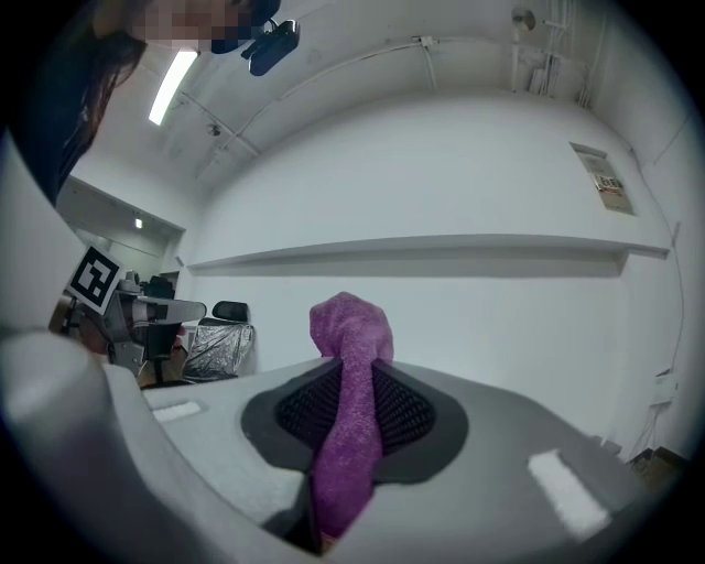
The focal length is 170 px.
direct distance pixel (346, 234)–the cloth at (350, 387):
67.5 centimeters.
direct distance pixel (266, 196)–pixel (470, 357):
160.6 centimeters.
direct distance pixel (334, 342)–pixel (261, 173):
182.4 centimeters.
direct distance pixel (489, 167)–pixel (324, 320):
86.8 centimeters.
